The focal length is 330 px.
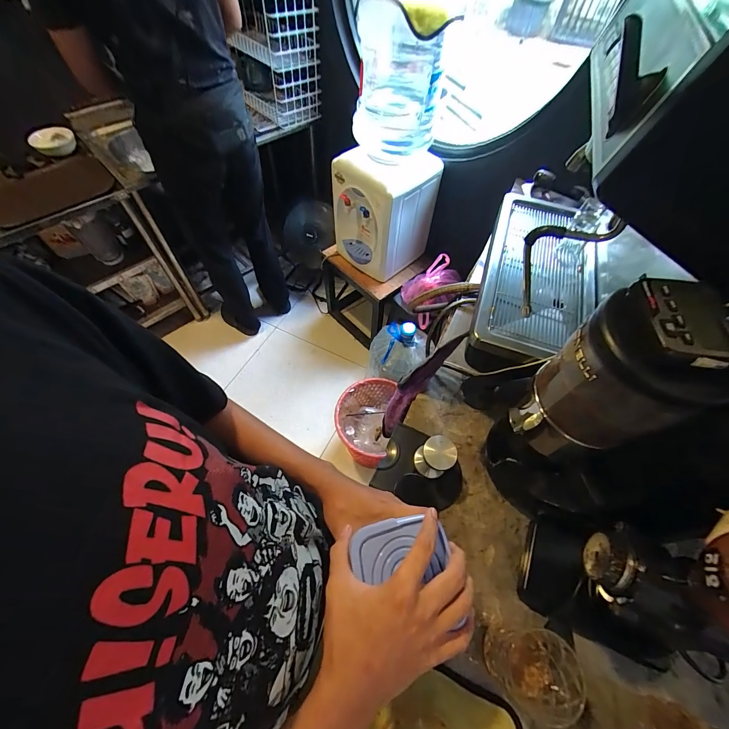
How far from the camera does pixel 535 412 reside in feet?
1.442

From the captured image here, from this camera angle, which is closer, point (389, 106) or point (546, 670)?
point (546, 670)

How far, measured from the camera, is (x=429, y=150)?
113.8 cm

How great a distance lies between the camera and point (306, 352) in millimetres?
1803

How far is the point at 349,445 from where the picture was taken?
1200 mm

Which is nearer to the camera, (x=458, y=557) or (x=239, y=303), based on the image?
(x=458, y=557)

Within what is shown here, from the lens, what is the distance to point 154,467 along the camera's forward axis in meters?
0.189

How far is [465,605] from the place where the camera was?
12.06 inches

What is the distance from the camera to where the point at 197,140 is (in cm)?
100.9

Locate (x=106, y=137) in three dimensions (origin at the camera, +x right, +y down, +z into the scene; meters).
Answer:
(-1.055, -0.927, 1.336)

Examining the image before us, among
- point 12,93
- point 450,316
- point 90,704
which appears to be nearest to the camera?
point 90,704

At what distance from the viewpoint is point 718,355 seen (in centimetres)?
24.4

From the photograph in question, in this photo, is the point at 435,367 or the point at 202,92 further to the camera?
the point at 202,92

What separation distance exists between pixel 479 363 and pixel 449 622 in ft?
1.196

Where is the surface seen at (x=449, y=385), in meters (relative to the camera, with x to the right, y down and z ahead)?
(0.170, 0.042, 0.657)

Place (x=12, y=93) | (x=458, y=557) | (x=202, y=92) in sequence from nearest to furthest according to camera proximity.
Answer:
1. (x=458, y=557)
2. (x=202, y=92)
3. (x=12, y=93)

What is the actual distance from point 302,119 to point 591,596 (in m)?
1.706

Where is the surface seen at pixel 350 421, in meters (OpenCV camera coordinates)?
(-0.059, 0.248, 1.412)

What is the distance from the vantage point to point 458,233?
55.70 inches

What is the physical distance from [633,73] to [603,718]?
2.360 feet

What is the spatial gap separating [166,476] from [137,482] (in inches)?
0.67

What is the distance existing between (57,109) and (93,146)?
125 mm

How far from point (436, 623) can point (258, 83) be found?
1903mm
